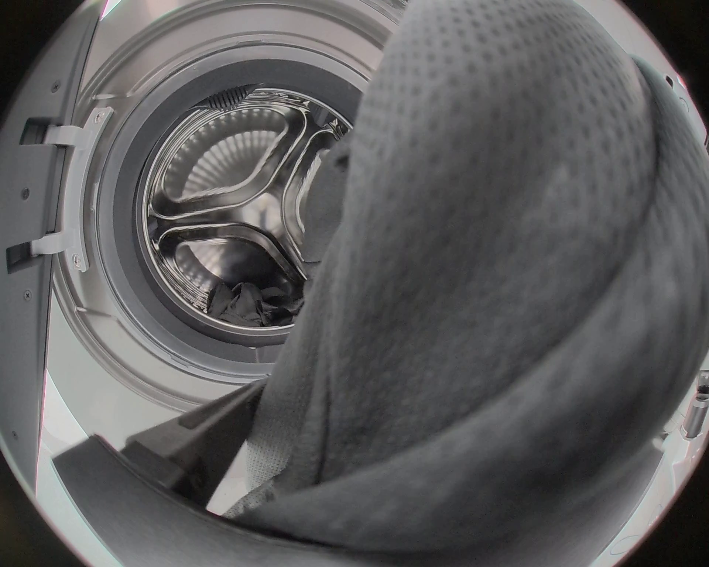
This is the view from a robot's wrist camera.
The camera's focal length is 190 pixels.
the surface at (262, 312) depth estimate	29 centimetres
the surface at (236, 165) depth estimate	31 centimetres
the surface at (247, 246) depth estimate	38 centimetres
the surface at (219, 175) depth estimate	30 centimetres
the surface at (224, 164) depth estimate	30 centimetres
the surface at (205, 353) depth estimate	15 centimetres
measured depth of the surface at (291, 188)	38 centimetres
